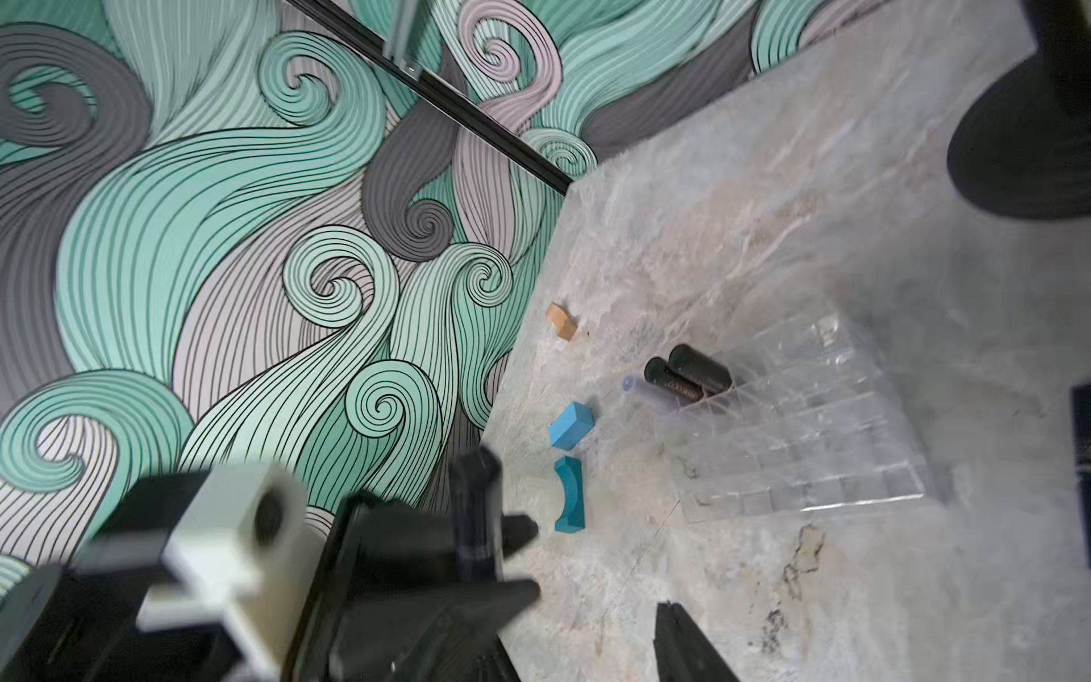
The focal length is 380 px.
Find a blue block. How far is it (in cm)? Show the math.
Pixel: (573, 422)
Edges: (553, 445), (588, 408)
Span in pixels = √((588 − 553)² + (445 − 408)²) = 51 px
True span ≈ 6.3 cm
Distance = focal length × true span / span in pixels = 380 × 6.3 / 51 = 46.9 cm
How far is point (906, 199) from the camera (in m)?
0.251
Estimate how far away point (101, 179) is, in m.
0.489
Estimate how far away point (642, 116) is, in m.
0.534
